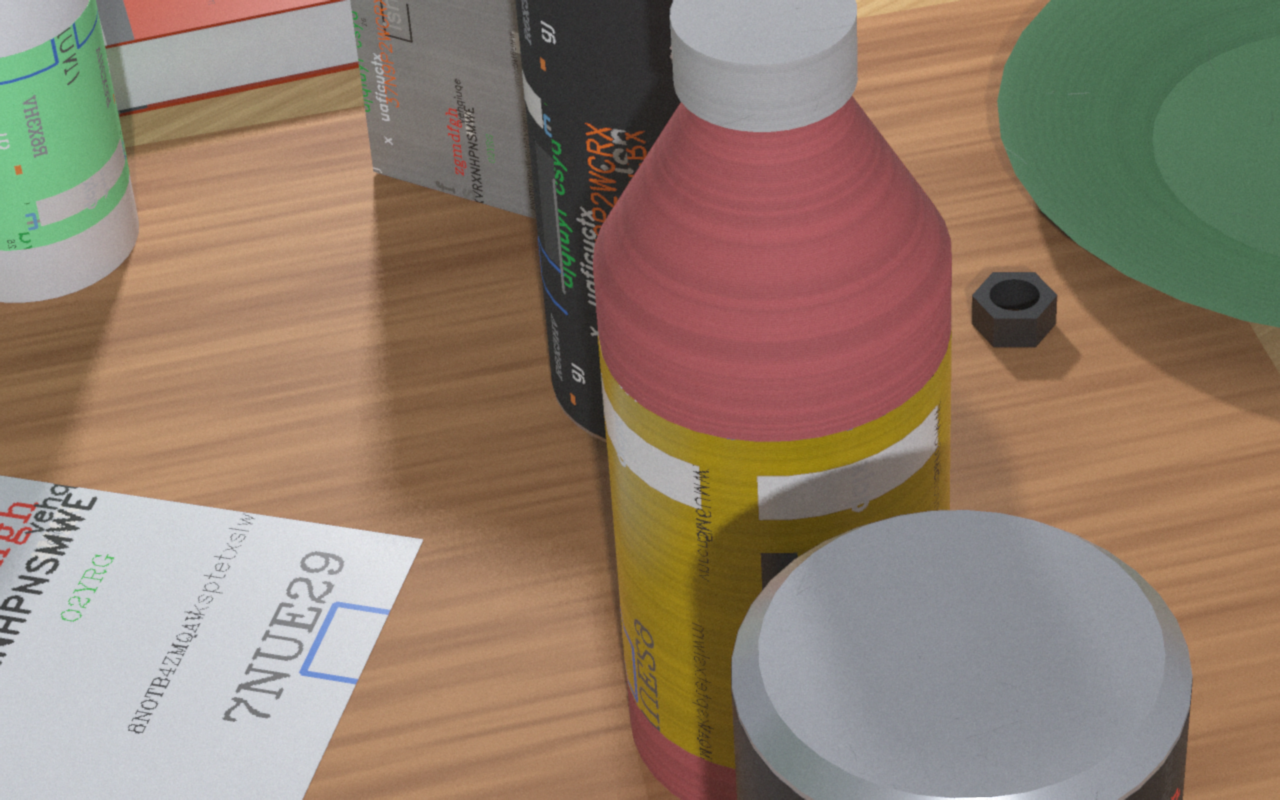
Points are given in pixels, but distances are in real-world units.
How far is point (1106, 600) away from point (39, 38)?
316 mm

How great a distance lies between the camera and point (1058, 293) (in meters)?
0.71

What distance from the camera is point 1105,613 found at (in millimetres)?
463

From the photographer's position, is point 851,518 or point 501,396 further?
point 501,396

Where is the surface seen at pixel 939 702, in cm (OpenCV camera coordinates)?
(4.2, 4.3, 45.2)

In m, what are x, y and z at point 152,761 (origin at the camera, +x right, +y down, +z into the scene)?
(-0.094, 0.070, 0.619)

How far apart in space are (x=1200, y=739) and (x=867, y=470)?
107 millimetres

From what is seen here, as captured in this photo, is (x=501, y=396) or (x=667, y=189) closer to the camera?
(x=667, y=189)

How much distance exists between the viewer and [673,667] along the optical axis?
58.1 centimetres

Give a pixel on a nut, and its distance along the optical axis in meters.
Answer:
(1017, 297), 0.706 meters

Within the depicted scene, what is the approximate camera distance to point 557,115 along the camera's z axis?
0.62 m

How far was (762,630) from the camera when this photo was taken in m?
0.47

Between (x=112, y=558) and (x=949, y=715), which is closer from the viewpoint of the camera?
(x=949, y=715)

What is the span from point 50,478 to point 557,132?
14.0cm

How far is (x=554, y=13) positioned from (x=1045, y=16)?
0.20m

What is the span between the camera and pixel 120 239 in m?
0.73

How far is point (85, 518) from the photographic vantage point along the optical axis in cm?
67.2

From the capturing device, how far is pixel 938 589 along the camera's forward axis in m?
0.47
